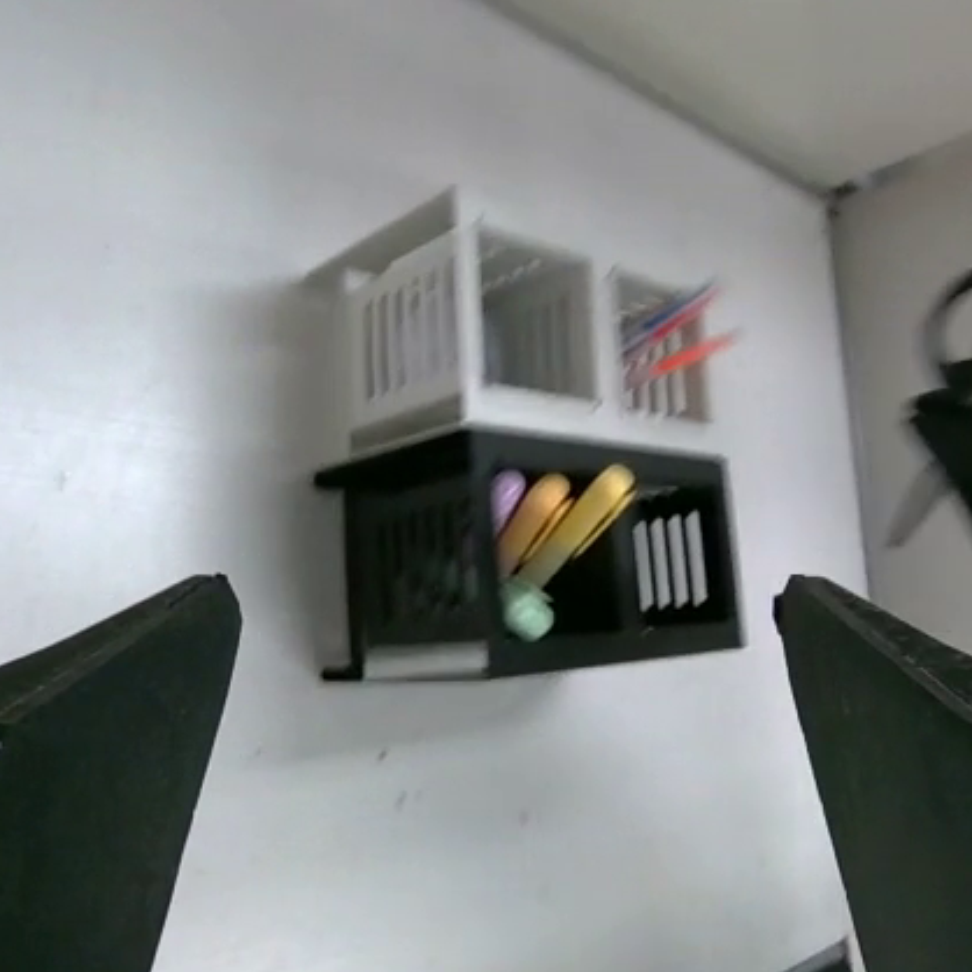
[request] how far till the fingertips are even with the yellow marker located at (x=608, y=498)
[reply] Around 0.178 m.
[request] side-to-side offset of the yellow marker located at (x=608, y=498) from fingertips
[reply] 0.036 m right.
